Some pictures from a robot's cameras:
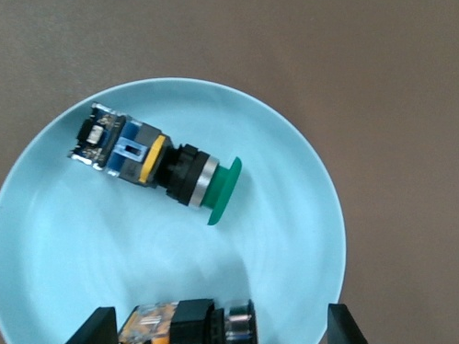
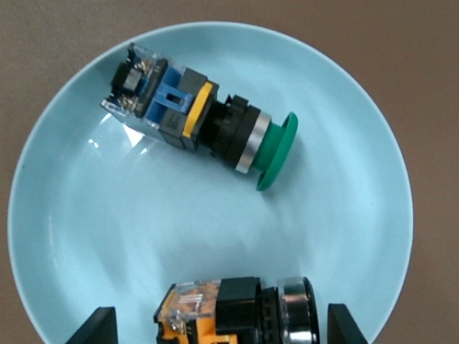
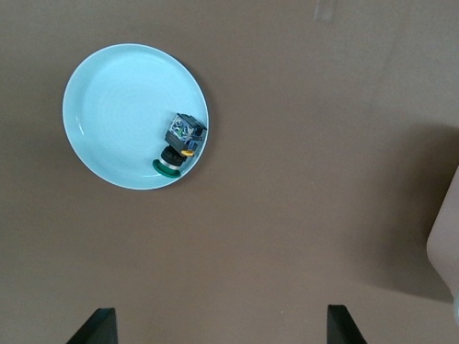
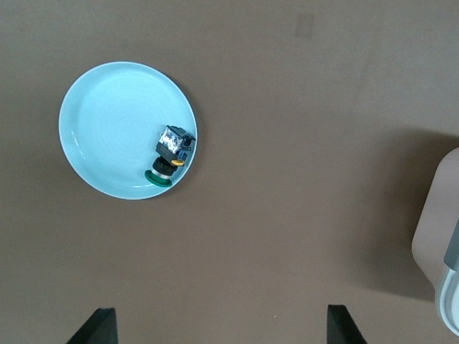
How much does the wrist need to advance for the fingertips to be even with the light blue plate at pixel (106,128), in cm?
33.5cm.
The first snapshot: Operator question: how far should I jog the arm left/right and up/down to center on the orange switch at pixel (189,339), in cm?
Left: 1.7cm, down: 1.6cm.
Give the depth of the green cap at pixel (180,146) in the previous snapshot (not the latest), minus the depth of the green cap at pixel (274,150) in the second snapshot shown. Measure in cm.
28.6cm.
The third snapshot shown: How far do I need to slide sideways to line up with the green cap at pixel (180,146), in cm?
Left: 7.2cm.
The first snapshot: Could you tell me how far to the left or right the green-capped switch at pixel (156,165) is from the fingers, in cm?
Left: 3.2cm.
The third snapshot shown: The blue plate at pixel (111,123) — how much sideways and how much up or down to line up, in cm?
Left: 16.8cm, up: 10.6cm.
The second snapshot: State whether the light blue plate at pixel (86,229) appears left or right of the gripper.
Left.
